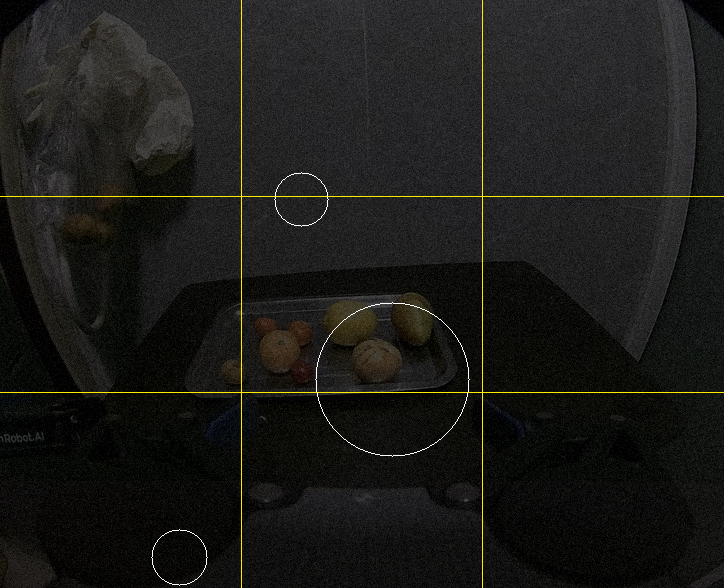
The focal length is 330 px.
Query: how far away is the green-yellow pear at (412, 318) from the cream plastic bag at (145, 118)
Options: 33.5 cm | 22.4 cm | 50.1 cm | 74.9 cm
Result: 50.1 cm
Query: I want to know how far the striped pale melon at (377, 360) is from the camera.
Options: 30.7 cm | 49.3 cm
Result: 30.7 cm
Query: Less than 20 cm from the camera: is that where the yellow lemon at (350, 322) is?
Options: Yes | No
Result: No
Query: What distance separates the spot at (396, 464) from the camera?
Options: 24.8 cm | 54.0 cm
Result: 24.8 cm
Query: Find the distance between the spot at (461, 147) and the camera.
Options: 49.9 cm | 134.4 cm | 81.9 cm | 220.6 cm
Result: 49.9 cm
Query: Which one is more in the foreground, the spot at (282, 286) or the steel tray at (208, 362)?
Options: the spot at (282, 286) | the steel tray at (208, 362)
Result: the steel tray at (208, 362)
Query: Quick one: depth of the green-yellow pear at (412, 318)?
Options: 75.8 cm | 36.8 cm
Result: 36.8 cm
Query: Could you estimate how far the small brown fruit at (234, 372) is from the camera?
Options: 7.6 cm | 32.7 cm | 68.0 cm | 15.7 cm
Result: 32.7 cm
